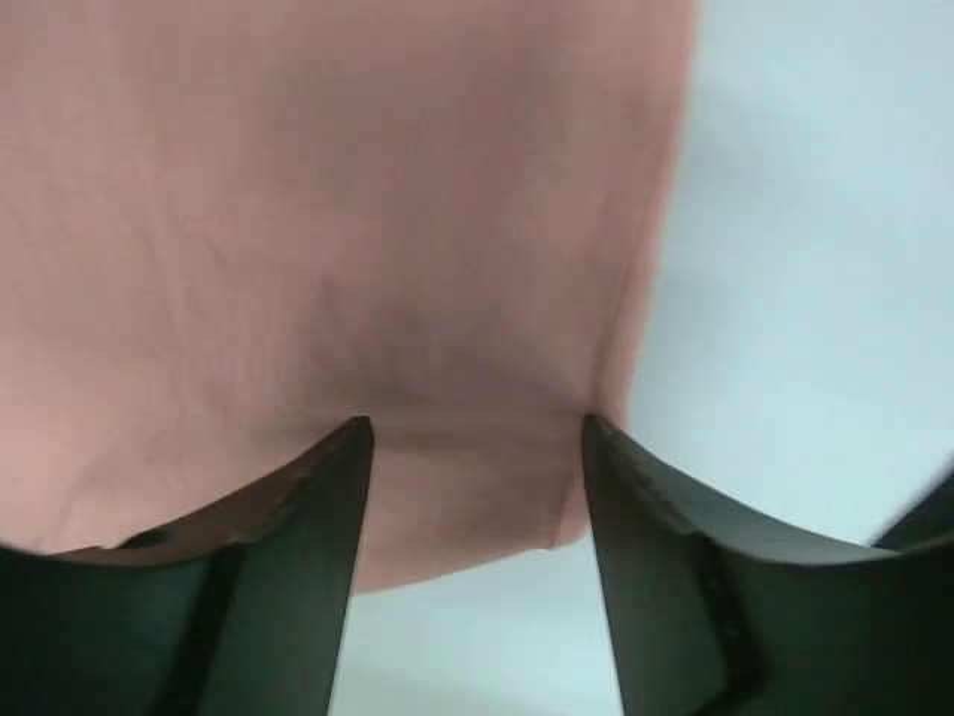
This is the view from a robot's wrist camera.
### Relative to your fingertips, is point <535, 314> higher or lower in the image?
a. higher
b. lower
a

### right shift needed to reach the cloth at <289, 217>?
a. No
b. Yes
a

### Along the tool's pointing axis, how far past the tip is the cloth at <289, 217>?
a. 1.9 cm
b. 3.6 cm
b

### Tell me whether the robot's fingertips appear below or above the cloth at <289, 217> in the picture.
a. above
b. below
b

